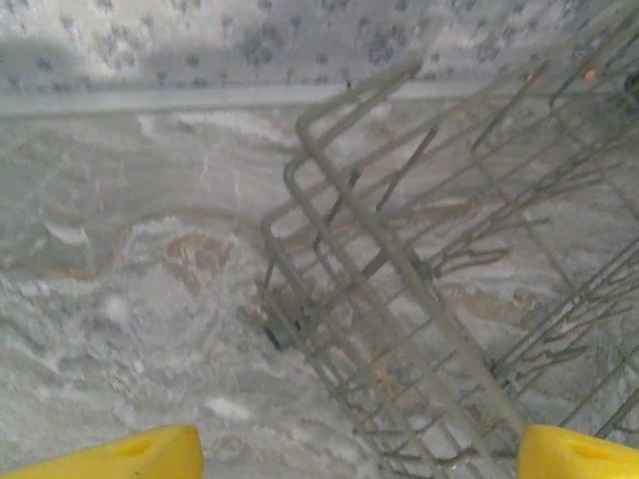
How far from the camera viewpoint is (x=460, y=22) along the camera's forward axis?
0.466 metres

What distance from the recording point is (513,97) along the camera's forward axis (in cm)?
52.6

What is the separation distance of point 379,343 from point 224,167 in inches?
7.73

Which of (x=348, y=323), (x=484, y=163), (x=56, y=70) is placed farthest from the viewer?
(x=484, y=163)

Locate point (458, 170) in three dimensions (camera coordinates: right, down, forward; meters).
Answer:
(0.132, -0.066, 0.480)

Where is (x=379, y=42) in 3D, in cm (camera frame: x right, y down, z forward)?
(5.5, -18.1, 47.2)

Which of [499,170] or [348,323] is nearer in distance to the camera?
[348,323]

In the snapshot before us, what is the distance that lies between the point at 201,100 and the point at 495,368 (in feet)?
1.148

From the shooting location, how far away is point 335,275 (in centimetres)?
41.9

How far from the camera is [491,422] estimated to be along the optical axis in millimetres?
398

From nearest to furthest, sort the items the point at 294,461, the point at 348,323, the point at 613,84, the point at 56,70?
the point at 294,461 → the point at 348,323 → the point at 56,70 → the point at 613,84

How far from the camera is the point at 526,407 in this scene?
0.408 m

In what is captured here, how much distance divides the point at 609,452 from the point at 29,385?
379 mm

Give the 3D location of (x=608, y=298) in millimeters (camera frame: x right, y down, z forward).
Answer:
(271, 55, 456)

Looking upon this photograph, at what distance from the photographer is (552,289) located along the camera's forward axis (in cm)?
45.3

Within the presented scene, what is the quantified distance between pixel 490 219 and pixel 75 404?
0.371 metres

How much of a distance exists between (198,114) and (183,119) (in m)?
0.014

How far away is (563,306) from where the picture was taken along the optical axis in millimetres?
441

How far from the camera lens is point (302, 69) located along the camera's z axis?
48.8 cm

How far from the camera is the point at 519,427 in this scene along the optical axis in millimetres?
154

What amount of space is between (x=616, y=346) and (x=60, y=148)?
50.8cm

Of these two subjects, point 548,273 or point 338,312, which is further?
point 548,273
